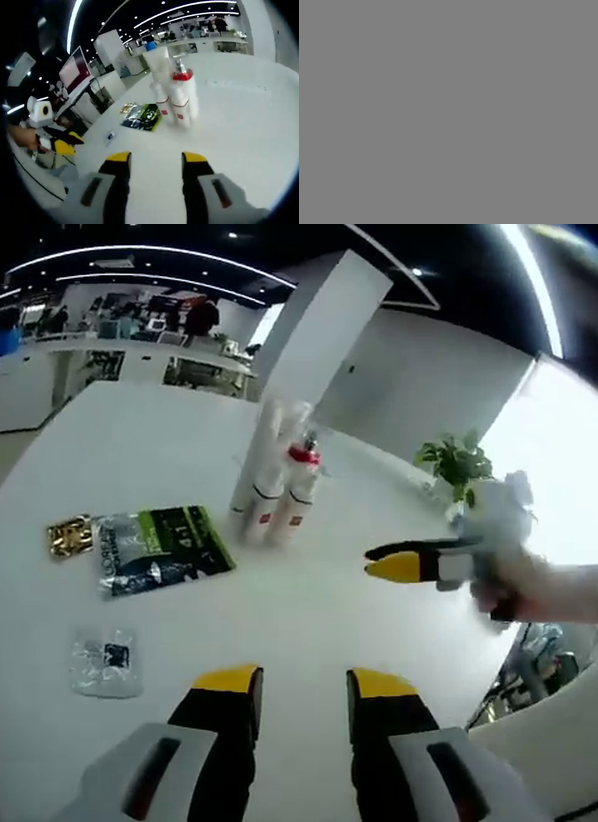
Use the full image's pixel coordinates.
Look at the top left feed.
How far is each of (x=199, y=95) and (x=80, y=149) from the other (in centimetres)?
55.3

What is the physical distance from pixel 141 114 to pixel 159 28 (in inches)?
241.67

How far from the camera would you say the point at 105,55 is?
12.339 ft

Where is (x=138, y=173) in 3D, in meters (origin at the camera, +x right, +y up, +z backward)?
(-0.041, -0.148, -0.189)

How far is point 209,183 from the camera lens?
0.046 meters

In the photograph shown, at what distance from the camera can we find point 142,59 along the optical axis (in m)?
3.705

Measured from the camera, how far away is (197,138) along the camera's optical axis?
20.4 cm

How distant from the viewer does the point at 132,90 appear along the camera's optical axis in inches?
22.39

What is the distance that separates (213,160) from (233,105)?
0.172m

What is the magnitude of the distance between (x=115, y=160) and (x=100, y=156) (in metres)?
0.260

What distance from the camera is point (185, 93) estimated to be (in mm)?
187

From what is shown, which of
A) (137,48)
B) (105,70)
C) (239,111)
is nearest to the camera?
(239,111)

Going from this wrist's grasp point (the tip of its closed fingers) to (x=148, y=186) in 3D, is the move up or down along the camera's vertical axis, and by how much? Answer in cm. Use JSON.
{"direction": "down", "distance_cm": 10.6}

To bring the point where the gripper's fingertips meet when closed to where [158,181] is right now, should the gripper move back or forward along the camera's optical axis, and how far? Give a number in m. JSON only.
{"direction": "forward", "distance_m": 0.034}

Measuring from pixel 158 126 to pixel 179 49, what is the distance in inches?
124.00

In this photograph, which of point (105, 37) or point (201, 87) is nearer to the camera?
point (201, 87)

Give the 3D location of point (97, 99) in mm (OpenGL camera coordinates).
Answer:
(-488, 83, -715)

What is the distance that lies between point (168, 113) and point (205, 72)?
0.337 metres

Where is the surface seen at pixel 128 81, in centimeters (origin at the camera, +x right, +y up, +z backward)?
(-105.3, 110.1, -363.0)

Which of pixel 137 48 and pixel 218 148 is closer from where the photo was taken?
pixel 218 148

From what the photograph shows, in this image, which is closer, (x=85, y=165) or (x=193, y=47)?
(x=85, y=165)

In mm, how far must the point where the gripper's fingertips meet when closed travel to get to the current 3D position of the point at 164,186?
99

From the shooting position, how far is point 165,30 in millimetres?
4291

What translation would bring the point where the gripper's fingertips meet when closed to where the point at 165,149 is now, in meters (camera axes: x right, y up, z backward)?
(0.012, -0.039, -0.088)

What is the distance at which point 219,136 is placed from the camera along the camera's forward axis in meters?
0.182

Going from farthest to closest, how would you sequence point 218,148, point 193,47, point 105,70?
1. point 105,70
2. point 193,47
3. point 218,148

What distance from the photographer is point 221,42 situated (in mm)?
1930
